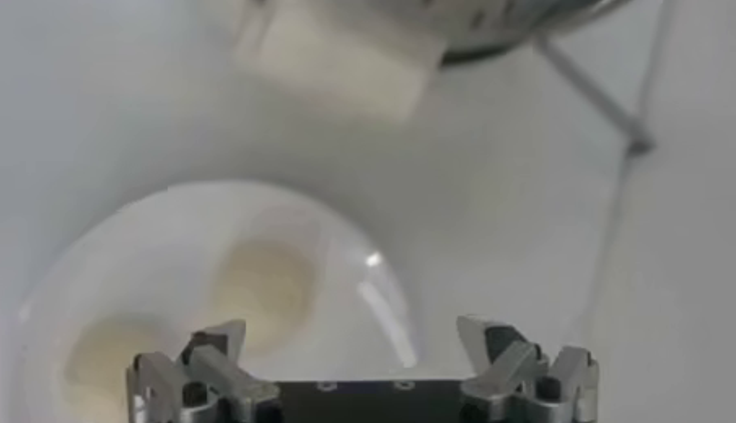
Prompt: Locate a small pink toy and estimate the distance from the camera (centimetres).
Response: I can't find the small pink toy in this picture.

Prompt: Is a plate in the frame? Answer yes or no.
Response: Yes.

